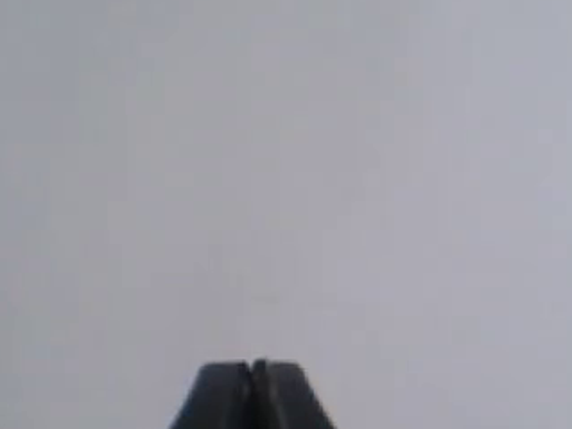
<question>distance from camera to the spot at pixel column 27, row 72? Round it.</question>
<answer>The camera is 26 inches from the spot at pixel column 27, row 72.</answer>
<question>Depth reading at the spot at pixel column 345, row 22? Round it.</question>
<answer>About 27 inches from the camera.</answer>
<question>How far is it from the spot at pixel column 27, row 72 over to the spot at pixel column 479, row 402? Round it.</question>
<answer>Close to 17 inches.</answer>
